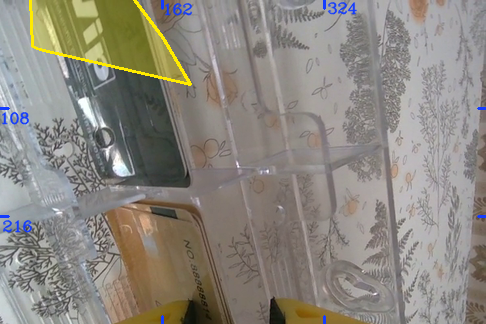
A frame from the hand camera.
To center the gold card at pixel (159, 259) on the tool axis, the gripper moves 2.4 cm left and 1.0 cm up.
